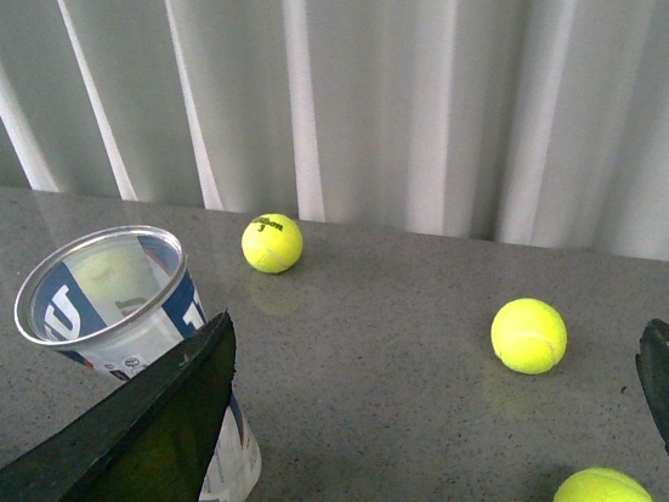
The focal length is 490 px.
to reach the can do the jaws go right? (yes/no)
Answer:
No.
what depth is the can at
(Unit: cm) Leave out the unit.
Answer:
24.1
